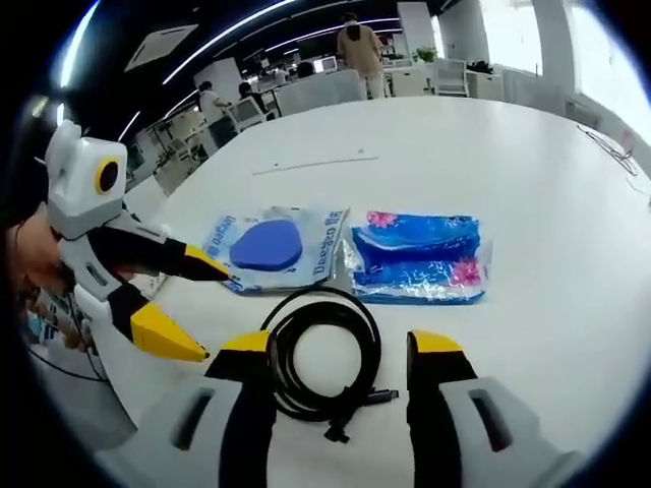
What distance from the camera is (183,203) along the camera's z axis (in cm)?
50.6

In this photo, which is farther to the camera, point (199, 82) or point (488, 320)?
point (199, 82)

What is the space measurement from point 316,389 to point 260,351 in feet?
0.328

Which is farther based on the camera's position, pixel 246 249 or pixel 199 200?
pixel 199 200

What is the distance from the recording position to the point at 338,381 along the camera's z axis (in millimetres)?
146

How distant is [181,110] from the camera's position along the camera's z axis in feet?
11.792

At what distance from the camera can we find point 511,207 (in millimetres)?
221

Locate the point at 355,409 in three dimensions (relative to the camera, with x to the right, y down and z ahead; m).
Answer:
(0.013, 0.126, 0.118)

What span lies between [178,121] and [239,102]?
3.082 m

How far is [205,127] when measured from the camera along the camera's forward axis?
3.160 m

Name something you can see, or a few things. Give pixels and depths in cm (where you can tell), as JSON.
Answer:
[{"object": "long white strip", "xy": [315, 160], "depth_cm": 43.5}, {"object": "round white table", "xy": [509, 153], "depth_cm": 31.0}, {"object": "black coiled cable", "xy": [322, 355]}]

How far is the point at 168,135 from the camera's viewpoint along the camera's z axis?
354.8 cm

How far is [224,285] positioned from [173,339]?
17.9 cm

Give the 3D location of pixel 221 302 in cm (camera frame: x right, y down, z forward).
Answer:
(-14.4, 8.2, 23.1)

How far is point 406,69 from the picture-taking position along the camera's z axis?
82.48 inches

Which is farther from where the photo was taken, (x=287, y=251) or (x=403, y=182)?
(x=403, y=182)

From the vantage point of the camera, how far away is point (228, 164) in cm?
61.2

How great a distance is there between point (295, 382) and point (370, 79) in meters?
2.870
